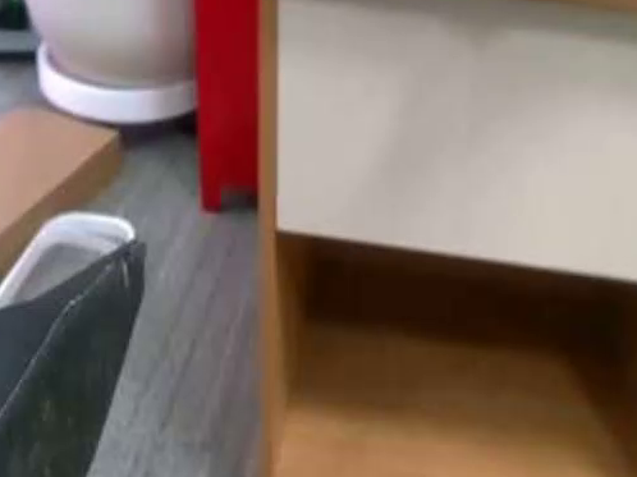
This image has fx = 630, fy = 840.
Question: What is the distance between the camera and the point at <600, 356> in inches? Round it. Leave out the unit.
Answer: 28

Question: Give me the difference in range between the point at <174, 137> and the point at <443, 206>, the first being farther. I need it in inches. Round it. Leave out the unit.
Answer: 29

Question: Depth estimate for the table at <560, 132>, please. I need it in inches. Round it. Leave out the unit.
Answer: 16

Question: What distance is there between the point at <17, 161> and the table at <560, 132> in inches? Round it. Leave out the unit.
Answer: 34

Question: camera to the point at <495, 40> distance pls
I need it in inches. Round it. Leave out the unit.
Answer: 15

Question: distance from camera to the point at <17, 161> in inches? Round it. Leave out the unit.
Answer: 39

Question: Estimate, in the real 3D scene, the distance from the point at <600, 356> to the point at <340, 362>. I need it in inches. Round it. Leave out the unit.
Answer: 12

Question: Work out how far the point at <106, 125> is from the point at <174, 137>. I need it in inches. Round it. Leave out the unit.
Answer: 5

